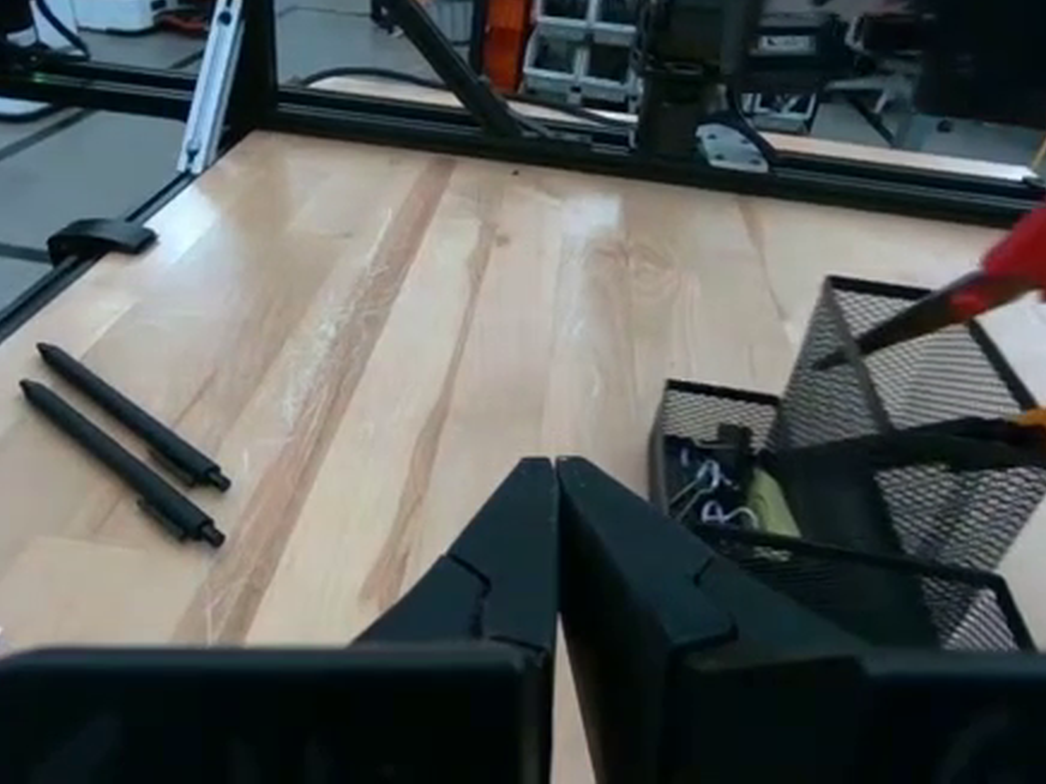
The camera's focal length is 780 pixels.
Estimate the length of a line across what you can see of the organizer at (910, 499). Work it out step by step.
True size ≈ 15.4 cm
Edge pixels: (659, 414), (1041, 496)
Size in the image = √((1041 − 659)² + (496 − 414)²) = 391 px
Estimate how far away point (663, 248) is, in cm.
54.9
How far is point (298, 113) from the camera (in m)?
0.670
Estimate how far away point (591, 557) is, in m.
0.080
